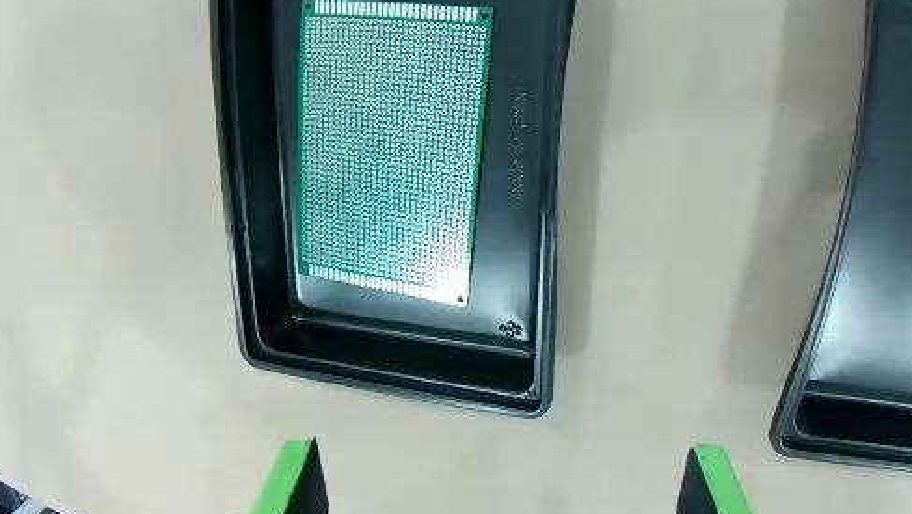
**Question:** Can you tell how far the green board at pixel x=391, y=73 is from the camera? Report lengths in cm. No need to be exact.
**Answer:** 25 centimeters

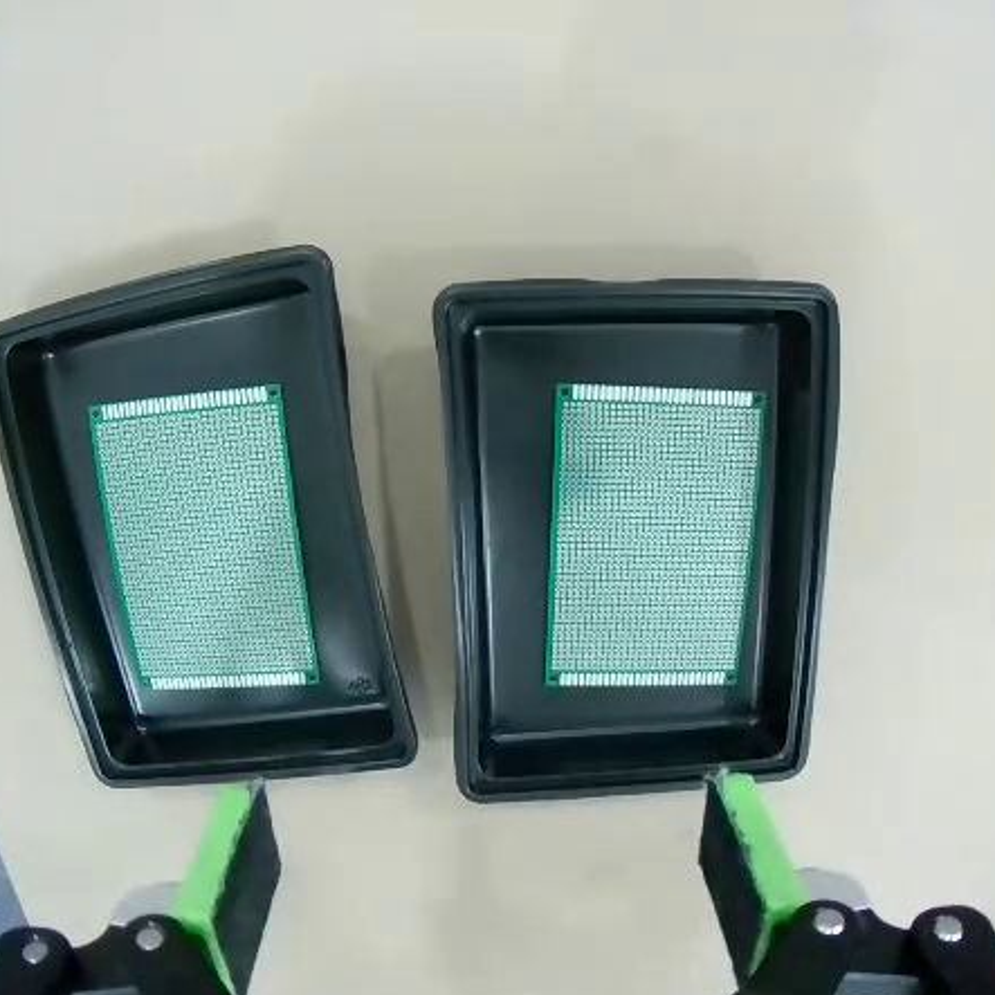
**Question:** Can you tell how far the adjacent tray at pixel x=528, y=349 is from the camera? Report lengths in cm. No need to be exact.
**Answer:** 28 centimeters

